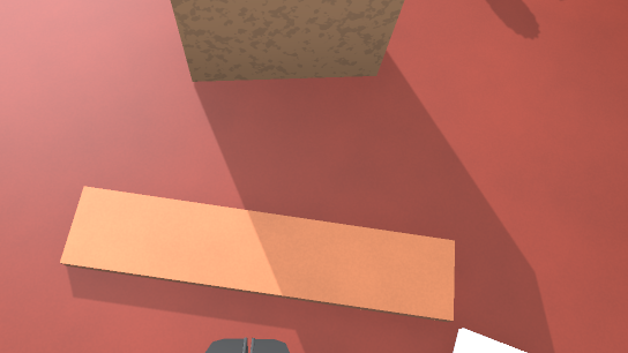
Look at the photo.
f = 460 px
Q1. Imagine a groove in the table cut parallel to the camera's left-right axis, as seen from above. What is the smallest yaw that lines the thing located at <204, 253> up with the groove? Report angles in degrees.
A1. 7 deg

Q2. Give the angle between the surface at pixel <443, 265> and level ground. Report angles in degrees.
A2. 0 deg

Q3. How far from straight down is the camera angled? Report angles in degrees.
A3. 23 deg

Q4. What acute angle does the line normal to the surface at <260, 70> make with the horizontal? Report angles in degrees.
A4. 0 deg

